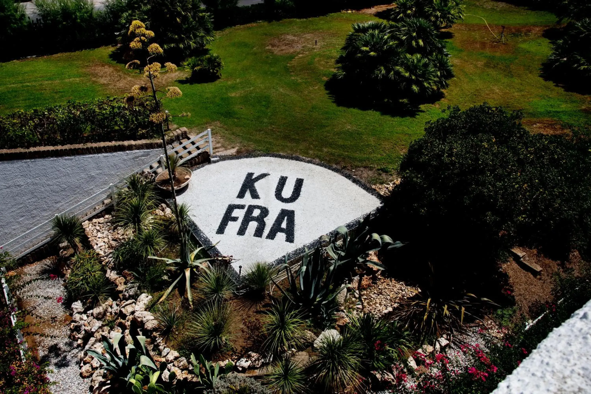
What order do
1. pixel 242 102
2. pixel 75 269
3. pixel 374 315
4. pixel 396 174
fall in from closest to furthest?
pixel 374 315
pixel 75 269
pixel 396 174
pixel 242 102

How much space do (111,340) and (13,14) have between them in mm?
18422

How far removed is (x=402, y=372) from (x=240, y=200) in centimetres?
620

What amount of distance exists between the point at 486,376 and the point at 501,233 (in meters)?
3.43

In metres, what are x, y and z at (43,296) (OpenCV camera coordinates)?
(-6.18, 2.44, 9.88)

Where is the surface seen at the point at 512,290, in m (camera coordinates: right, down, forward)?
(4.89, 2.12, 9.12)

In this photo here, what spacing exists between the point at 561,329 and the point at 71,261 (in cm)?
1053

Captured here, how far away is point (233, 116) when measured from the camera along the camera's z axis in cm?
1532

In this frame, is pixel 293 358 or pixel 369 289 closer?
pixel 293 358

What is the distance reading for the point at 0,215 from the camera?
11117 mm

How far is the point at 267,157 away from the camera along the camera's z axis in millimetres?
13031

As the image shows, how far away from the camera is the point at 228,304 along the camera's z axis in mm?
8305

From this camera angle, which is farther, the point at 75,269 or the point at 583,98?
the point at 583,98

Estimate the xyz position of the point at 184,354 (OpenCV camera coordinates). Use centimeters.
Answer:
(-207, 294, 755)

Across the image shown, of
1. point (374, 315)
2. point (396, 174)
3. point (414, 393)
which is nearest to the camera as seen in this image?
point (414, 393)

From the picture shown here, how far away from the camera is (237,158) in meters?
13.0

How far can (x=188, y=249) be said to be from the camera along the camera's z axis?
29.1ft

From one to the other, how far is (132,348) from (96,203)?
5.95 meters

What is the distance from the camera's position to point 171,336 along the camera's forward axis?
7973mm

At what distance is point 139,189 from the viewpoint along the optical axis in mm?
10867

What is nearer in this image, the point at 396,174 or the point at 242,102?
the point at 396,174

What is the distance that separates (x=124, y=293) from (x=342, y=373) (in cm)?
515

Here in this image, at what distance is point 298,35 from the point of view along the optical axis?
22531 mm
